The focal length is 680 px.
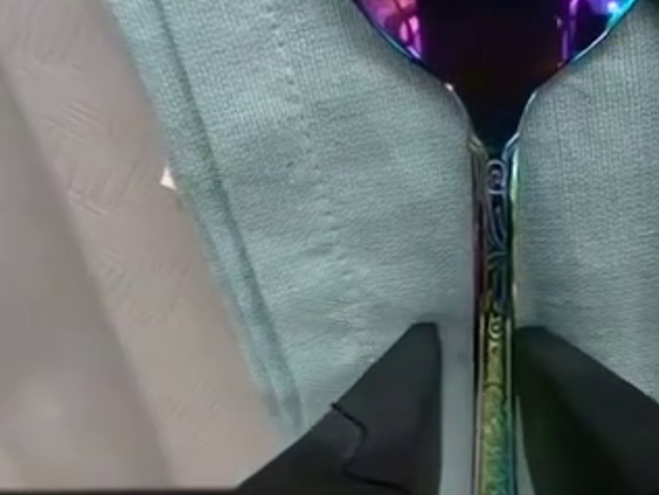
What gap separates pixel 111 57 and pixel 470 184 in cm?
5.6

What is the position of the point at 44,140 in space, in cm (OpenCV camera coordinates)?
(-4.3, -1.7, 11.1)

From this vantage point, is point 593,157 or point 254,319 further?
point 254,319

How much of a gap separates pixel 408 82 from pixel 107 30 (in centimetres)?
4.6

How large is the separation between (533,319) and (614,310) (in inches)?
0.47

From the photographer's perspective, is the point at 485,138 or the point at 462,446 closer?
the point at 485,138

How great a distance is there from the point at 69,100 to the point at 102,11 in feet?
0.049

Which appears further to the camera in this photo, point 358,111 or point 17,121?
point 17,121

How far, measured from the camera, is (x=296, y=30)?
8.6cm

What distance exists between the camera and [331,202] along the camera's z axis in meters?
0.094

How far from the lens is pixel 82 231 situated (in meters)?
0.116

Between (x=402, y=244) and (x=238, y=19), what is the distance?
0.036 m

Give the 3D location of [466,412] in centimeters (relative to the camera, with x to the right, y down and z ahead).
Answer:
(2.1, 2.6, 10.2)

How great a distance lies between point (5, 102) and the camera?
4.28 inches

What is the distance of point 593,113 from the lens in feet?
0.269

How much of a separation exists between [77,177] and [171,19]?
0.035 m

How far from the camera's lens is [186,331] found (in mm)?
120

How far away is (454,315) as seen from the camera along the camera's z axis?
0.319 ft

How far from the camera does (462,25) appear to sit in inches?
3.07

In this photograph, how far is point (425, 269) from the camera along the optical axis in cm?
9.6

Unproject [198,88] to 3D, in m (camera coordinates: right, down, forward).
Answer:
(-0.017, -0.021, 0.091)
